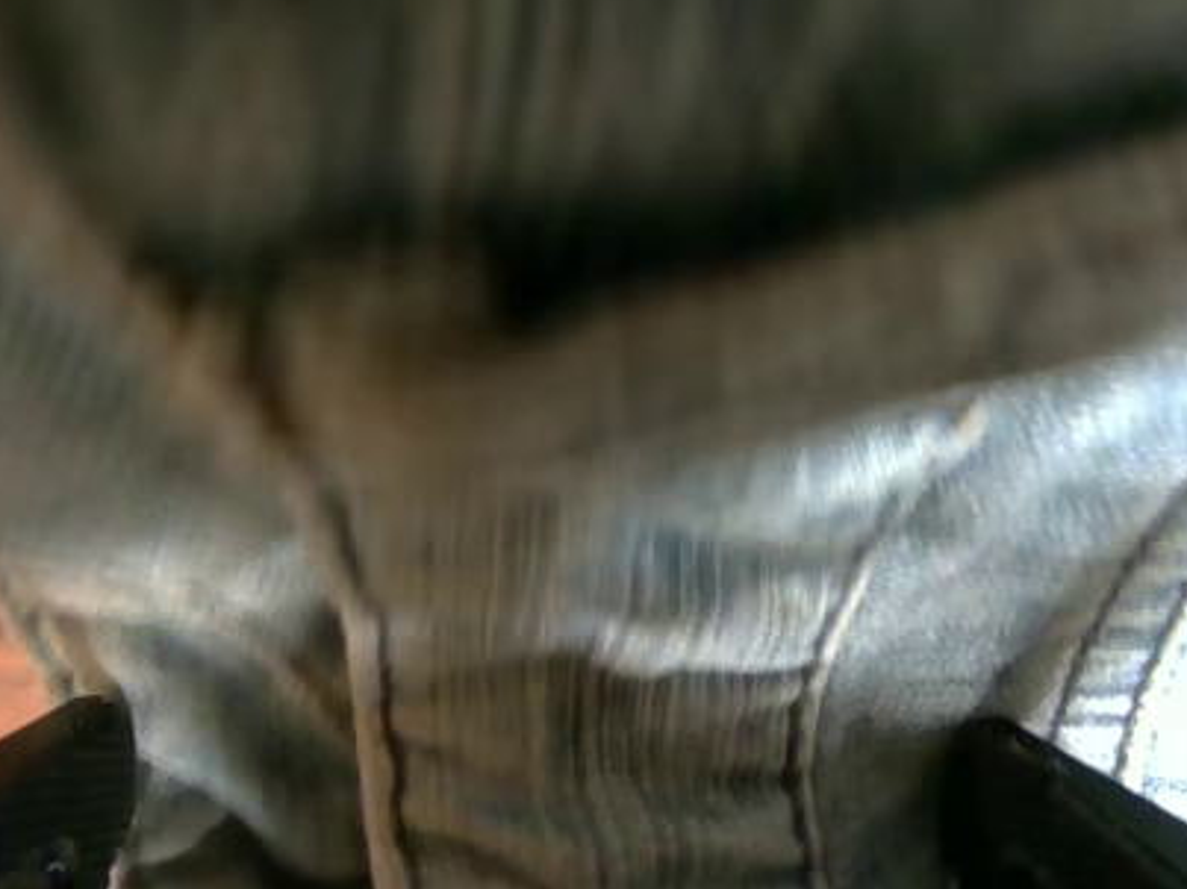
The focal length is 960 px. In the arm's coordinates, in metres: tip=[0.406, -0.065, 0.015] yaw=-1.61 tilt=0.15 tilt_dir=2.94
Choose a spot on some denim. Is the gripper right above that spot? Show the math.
Denim: pixel (549, 604)
Going straight down, the gripper lands at: (543, 638)
Gap right in the image ≈ 0.001 m
Gap up in the image ≈ 0.004 m
Image right, in the arm's axes = (cos(yaw), sin(yaw)) = (cos(-1.61), sin(-1.61)) = (-0.039, -0.999)
Image up, in the arm's axes = (-sin(yaw), cos(yaw)) = (0.999, -0.039)
Move = gap right · image right + gap up · image up = 0.001 · (-0.039, -0.999) + 0.004 · (0.999, -0.039) = (0.004, -0.001) m
Goal = tip + move = (0.406, -0.065) + (0.004, -0.001) = (0.410, -0.066) m
Length of the move = √(0.004² + (-0.001)²) = 0.004 m
Lined up (within 0.02 m)? 0.004 < 0.02, so yes
